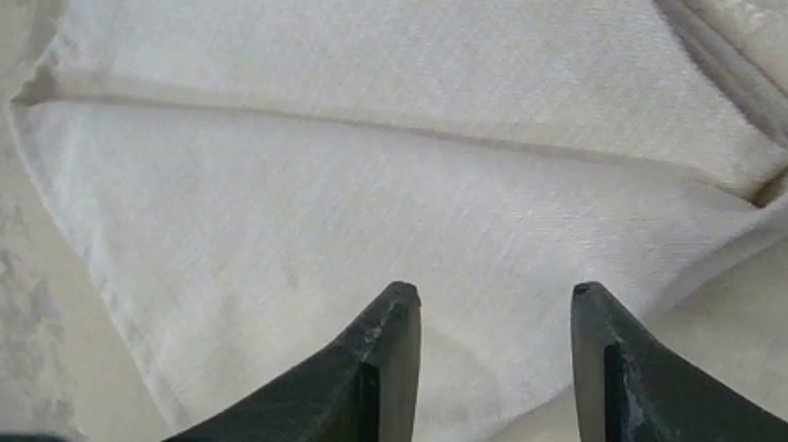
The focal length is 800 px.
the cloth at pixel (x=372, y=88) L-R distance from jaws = 3.9 cm to the left
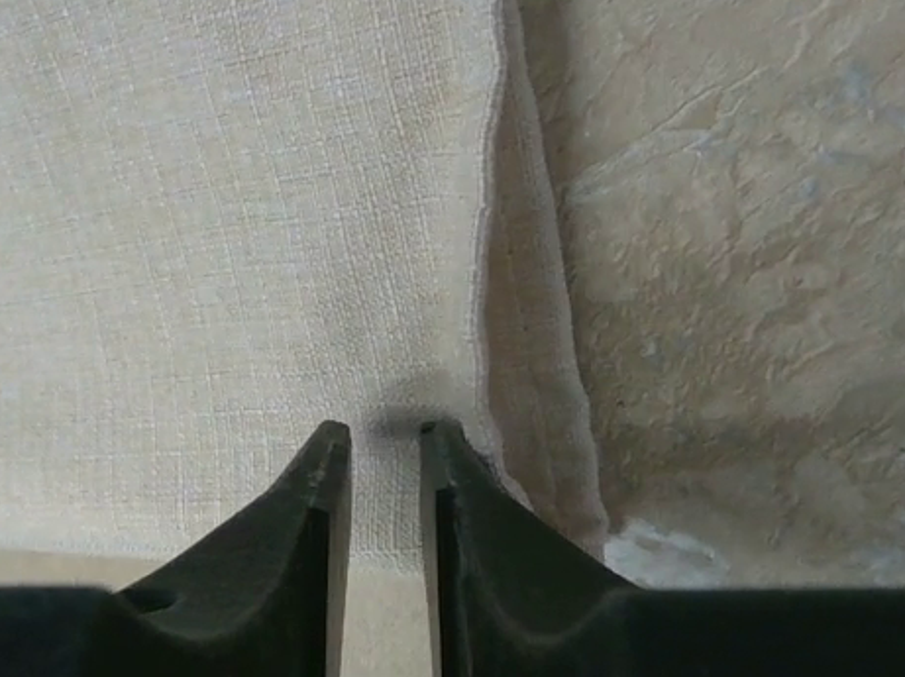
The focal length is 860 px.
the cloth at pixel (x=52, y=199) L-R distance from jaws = 6.7 cm to the left
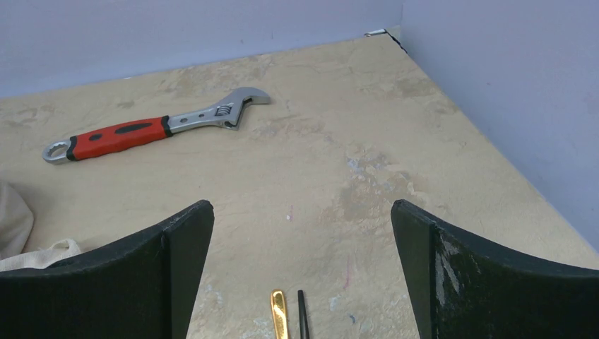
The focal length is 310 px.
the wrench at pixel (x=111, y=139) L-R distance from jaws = 21.2 cm to the left
